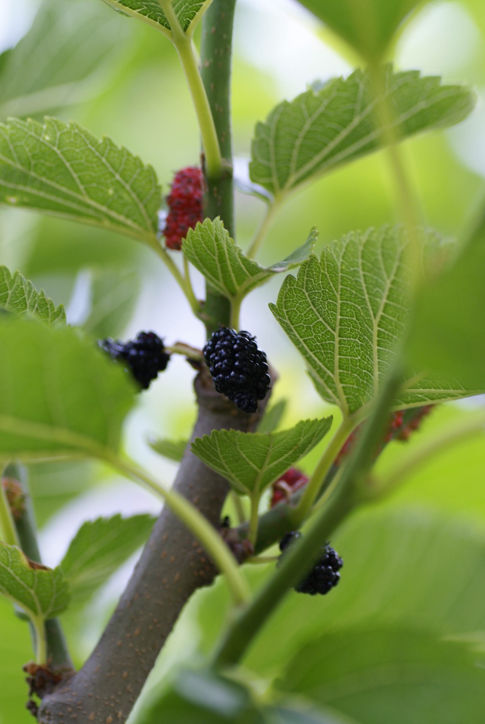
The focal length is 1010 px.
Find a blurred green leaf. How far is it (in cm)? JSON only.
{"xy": [347, 125], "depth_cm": 27.5}
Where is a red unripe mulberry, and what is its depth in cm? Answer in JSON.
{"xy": [184, 205], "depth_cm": 28.2}
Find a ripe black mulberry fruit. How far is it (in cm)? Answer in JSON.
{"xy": [237, 368], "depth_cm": 23.6}
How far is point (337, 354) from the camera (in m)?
0.235
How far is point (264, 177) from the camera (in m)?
0.282
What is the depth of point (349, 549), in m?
0.343
